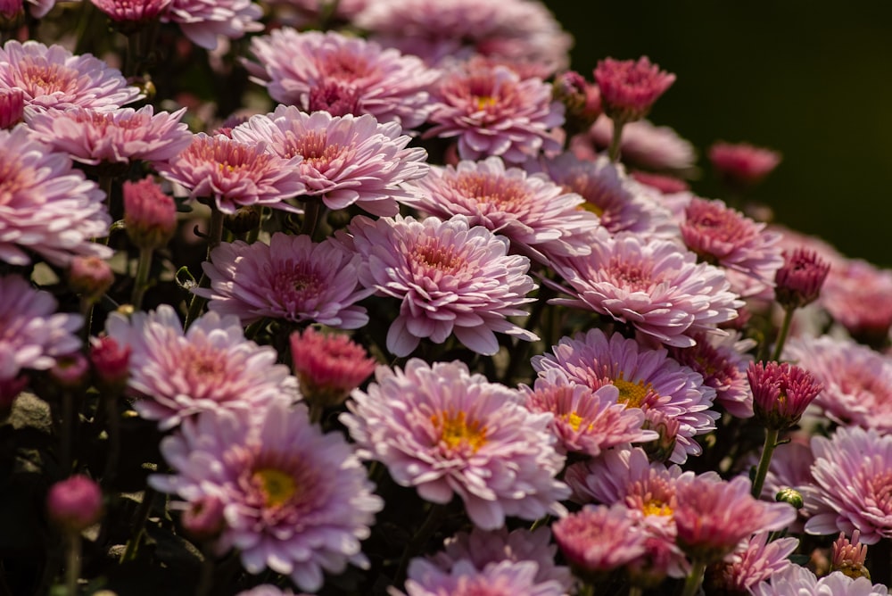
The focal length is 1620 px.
The camera sees the magenta flower bud located at (780, 393) at a depth of 16 in.
The camera is separated from the layered petal rosette located at (459, 441) by 14 in.
The green stem located at (764, 460) lies at roughly 16 in from the camera.
